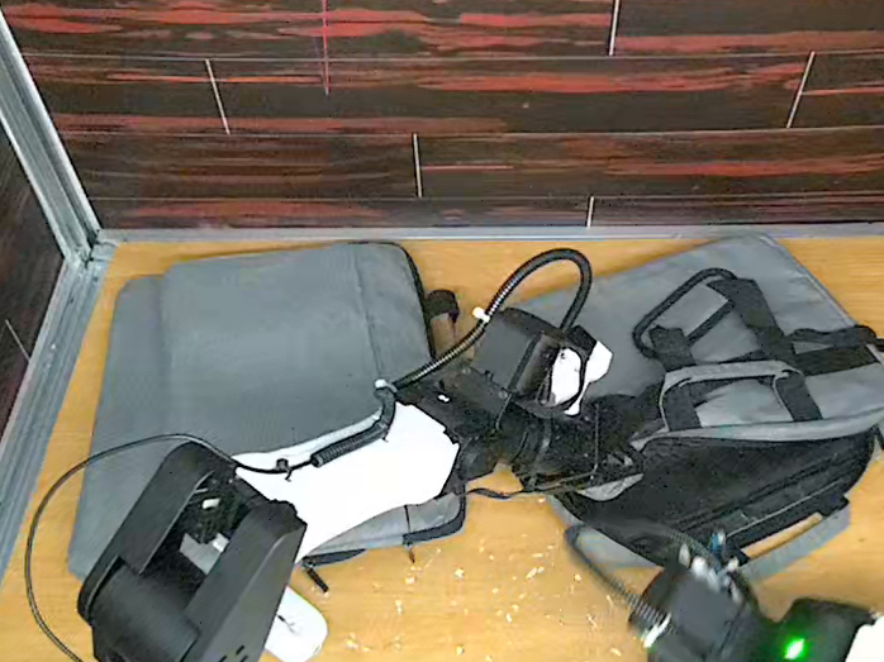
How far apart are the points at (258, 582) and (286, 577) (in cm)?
2.6
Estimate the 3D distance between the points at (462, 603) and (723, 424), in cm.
30.8
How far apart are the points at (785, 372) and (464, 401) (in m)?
0.382
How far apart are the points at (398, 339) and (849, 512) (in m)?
0.511
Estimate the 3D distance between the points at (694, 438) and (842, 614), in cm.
28.5
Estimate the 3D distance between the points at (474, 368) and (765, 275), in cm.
50.5
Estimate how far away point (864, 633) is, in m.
0.584
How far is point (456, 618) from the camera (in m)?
0.903
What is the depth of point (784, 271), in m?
1.098
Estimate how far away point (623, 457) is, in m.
0.863
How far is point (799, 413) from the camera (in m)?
0.925
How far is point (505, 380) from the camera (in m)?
0.727
